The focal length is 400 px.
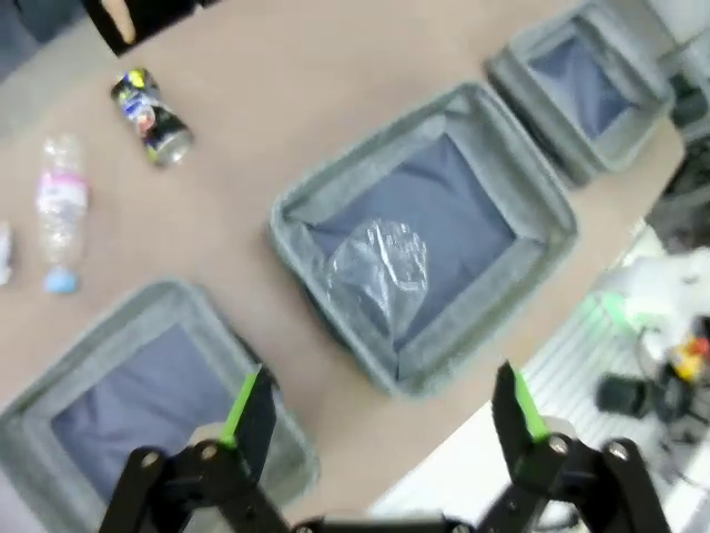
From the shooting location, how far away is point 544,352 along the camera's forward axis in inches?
24.95

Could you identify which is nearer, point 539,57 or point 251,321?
point 251,321

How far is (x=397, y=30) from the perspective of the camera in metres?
0.47

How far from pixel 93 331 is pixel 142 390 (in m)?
0.10

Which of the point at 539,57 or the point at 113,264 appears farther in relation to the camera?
the point at 539,57

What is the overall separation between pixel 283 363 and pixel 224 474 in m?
0.32

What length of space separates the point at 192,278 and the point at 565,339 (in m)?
0.61

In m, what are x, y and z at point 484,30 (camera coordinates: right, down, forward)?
(0.184, -0.360, 0.504)

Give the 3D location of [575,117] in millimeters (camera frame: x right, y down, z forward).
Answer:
(325, -235, 518)

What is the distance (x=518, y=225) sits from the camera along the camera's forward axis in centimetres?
46.3

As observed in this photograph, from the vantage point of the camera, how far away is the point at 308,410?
396 mm

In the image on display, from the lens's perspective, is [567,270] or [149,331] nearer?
[149,331]

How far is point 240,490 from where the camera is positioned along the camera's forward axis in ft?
0.26

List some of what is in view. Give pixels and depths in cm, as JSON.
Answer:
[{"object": "bottle", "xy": [61, 212], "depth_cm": 31.6}]

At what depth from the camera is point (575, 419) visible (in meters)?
0.64

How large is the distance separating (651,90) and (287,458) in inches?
29.93

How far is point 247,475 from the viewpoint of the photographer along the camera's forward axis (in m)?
0.09

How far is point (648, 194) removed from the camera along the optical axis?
549 mm
